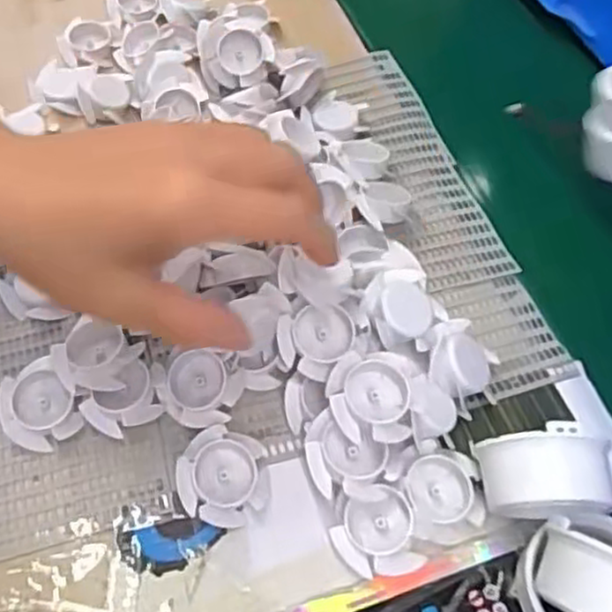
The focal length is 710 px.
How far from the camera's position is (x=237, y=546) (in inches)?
12.44

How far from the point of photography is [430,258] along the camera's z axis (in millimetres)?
391

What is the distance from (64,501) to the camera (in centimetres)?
31.2

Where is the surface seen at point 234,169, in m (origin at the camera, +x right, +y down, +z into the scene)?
(-0.027, -0.051, 0.252)

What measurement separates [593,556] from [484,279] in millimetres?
153

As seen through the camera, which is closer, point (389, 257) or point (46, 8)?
point (389, 257)

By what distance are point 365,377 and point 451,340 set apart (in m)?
0.04

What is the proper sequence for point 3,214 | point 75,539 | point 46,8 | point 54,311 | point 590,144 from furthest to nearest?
point 46,8
point 590,144
point 54,311
point 75,539
point 3,214

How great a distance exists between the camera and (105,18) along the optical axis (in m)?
0.45

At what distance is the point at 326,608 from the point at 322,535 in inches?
1.09

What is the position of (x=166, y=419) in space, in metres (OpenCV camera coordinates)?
(-0.067, 0.051, 0.333)

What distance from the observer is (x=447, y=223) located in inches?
15.92

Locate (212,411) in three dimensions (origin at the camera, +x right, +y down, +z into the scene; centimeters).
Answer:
(-4.5, 4.6, 32.9)

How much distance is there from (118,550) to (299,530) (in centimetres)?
7.8

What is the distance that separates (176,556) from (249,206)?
15.5 centimetres

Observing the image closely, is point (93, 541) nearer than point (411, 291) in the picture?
Yes

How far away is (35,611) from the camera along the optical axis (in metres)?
0.29

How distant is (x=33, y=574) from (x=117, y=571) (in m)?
0.04

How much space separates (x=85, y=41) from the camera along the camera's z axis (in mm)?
436

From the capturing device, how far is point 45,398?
1.066 feet

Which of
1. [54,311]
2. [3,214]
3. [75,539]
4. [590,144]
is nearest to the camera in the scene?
[3,214]

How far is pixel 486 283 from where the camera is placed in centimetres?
38.9

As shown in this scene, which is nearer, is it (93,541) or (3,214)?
(3,214)
